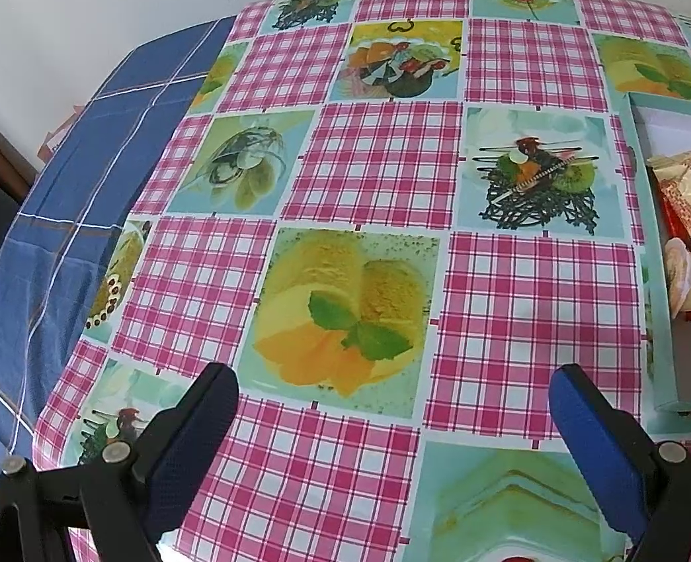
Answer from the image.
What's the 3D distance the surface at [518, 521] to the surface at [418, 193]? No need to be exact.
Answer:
0.22 m
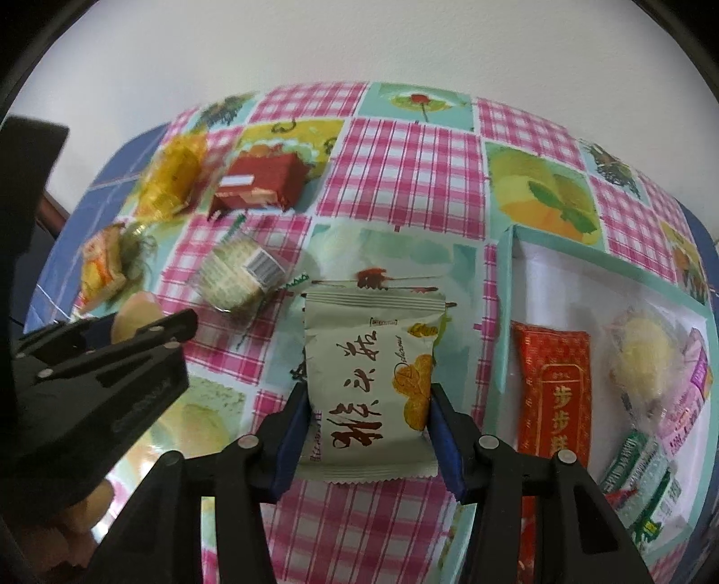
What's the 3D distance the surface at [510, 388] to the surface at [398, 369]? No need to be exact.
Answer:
0.08 m
